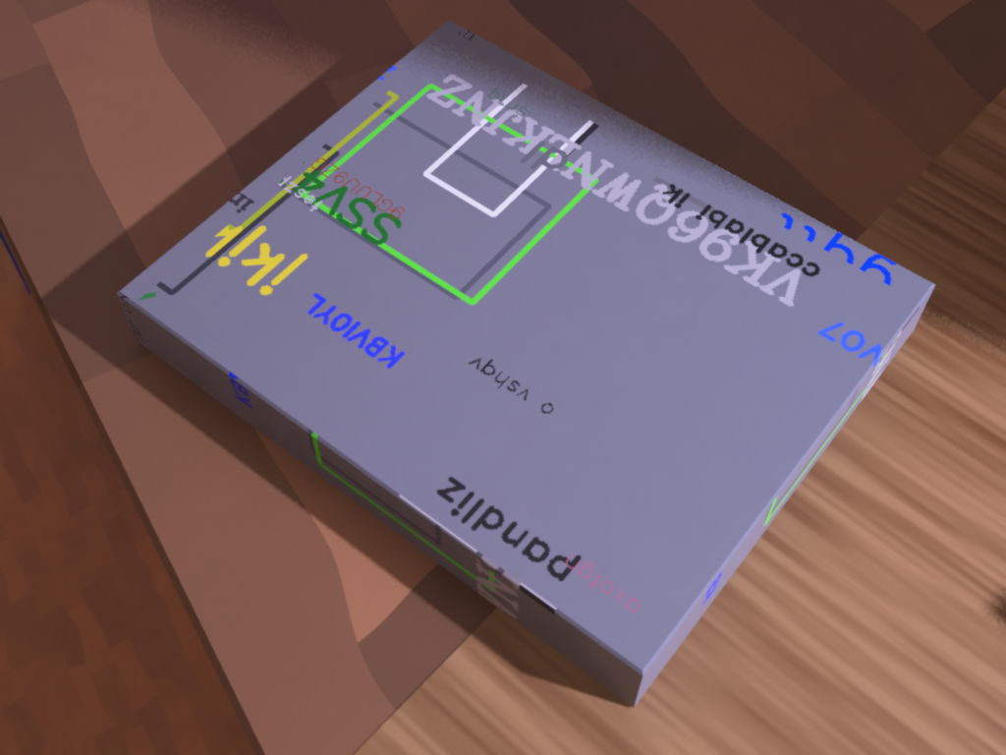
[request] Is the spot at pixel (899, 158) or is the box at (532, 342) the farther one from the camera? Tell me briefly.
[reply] the spot at pixel (899, 158)
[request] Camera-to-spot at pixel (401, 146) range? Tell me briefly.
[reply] 38.5 centimeters, roughly.
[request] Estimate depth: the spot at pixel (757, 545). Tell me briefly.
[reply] 33.7 centimeters from the camera.
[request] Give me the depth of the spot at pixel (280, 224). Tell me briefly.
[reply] That's 36.7 centimeters.
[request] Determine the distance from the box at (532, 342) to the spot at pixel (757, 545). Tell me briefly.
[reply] Close to 8.3 centimeters.
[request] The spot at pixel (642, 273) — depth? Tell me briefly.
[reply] Roughly 35.8 centimeters from the viewpoint.
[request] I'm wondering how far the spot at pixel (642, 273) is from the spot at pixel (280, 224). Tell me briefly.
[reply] I'd say 10.8 centimeters.
